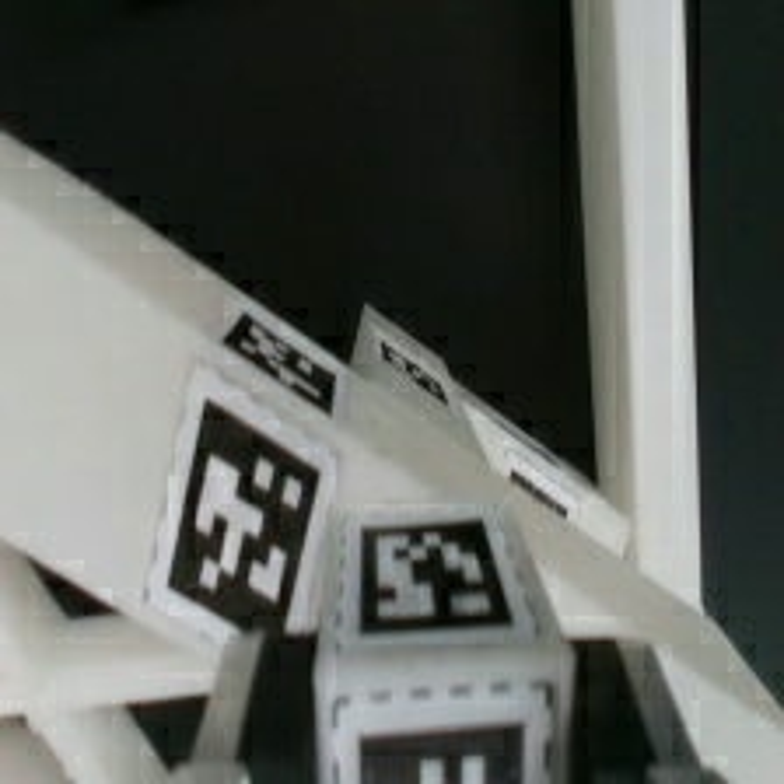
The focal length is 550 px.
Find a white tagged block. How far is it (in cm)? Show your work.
Position in the image: (442, 656)
Edges: (320, 644), (565, 644)
Apparent size = 565 - 320 = 245 px
True size ~ 2.8 cm
Depth = focal length * true size / apparent size = 550 * 2.8 / 245 = 6.3 cm
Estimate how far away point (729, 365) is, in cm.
20.1
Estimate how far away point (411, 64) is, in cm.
17.9
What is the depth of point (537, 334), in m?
0.194
